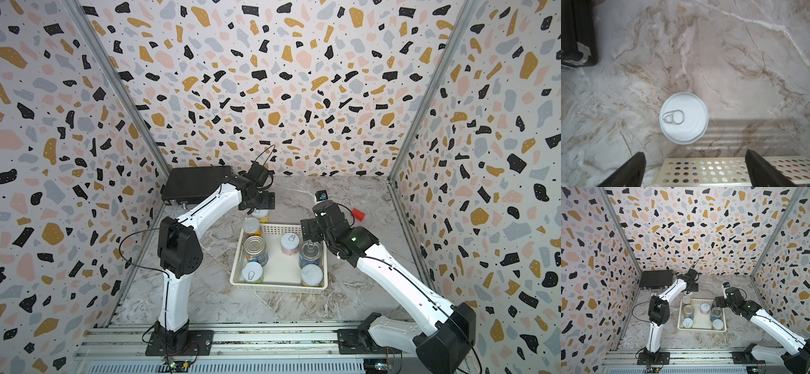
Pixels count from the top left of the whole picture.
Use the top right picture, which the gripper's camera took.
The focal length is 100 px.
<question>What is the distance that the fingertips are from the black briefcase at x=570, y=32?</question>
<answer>9.7 inches</answer>
